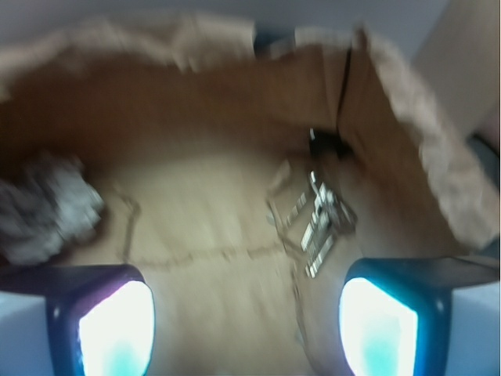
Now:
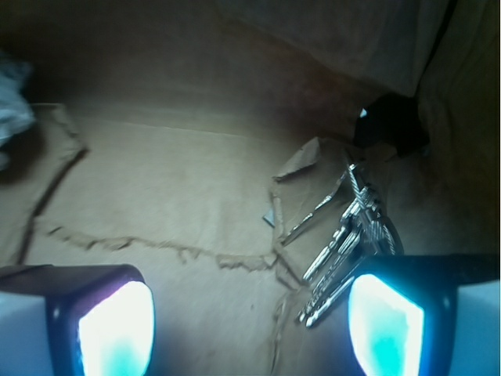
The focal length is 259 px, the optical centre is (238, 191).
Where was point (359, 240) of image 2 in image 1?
[328, 219]
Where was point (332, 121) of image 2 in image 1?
[292, 143]
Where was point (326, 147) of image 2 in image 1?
[294, 164]
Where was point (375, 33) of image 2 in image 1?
[306, 101]
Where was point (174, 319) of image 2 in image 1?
[233, 293]
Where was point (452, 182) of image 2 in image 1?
[372, 168]
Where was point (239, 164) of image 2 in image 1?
[241, 187]
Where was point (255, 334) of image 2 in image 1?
[283, 288]
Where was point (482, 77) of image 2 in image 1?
[368, 116]
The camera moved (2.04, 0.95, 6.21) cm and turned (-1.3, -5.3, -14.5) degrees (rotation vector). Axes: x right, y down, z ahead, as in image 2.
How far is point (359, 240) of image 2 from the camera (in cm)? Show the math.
In image 1: (328, 219)
Lens distortion: small
Without the rotation = (328, 219) rotated by (1.3, 5.3, 14.5) degrees = (346, 239)
Parallax in x = 346 - 359 = -13 px
Pixels from centre = 346 - 238 = 108 px
Depth = (focal length × move right - pixels from centre × move ahead) / parallax = (259 × 2.04 - 108 × 6.21) / (-13) = (528.36 - 670.68) / (-13) = -142.32 / (-13) = 10.9 cm
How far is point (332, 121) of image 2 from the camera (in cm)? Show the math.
In image 1: (292, 143)
Lens distortion: small
Without the rotation = (292, 143) rotated by (1.3, 5.3, 14.5) degrees = (329, 154)
Parallax in y = 154 - 121 = 33 px
Pixels from centre = 154 - 191 = -37 px
Depth = (focal length × move down - pixels from centre × move ahead) / parallax = (259 × 0.95 - (-37) × 6.21) / 33 = (246.05 - (-229.77)) / 33 = 475.82 / 33 = 14.4 cm
